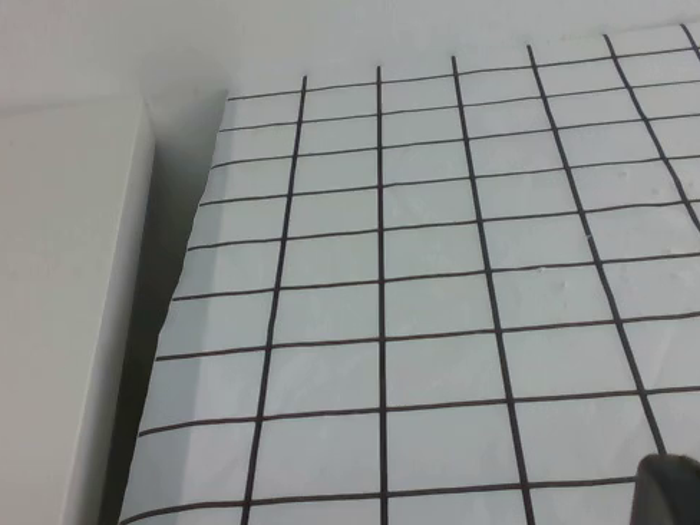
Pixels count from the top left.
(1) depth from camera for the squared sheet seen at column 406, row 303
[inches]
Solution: About 15.1 in.
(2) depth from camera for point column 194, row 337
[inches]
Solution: About 15.0 in.
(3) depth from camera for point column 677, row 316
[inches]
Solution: About 14.1 in.
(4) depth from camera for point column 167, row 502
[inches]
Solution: About 12.3 in.
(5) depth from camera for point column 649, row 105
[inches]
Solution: About 19.5 in.
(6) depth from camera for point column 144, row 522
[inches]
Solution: About 12.1 in.
